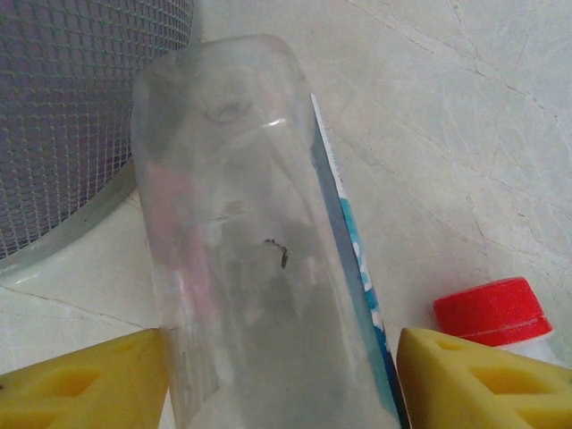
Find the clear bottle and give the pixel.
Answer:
(250, 223)

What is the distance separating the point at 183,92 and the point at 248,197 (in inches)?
1.88

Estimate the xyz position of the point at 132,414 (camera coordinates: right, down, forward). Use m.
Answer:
(-0.030, 0.041, 0.071)

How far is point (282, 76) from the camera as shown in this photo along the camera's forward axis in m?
0.141

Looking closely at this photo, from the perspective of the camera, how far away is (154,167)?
5.04 inches

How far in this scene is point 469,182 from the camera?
0.454 ft

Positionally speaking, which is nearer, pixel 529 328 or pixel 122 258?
pixel 529 328

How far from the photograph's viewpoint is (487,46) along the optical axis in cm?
15.2

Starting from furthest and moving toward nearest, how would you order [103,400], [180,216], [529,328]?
[180,216]
[529,328]
[103,400]

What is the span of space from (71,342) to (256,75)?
0.121 meters

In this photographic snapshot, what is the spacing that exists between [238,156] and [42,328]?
95 mm

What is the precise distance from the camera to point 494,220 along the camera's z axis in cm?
13.5

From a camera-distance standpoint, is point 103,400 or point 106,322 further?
point 106,322

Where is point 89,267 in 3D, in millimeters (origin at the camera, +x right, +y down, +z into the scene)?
(-72, 20, 132)

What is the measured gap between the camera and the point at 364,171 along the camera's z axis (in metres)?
0.139

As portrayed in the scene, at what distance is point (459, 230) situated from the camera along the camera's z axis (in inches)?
5.29

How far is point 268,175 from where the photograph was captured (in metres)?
0.125

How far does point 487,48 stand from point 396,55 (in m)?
0.040
